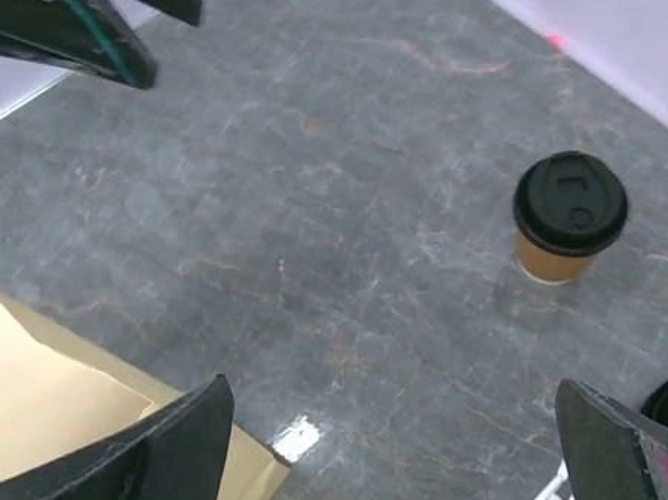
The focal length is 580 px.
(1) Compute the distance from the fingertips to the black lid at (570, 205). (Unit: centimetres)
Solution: 33.3 centimetres
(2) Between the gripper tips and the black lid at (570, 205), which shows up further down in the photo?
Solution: The gripper tips
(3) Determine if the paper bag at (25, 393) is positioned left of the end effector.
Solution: Yes
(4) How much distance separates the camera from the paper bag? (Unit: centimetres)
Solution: 22.8 centimetres
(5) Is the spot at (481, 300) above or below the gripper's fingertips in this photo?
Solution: Above
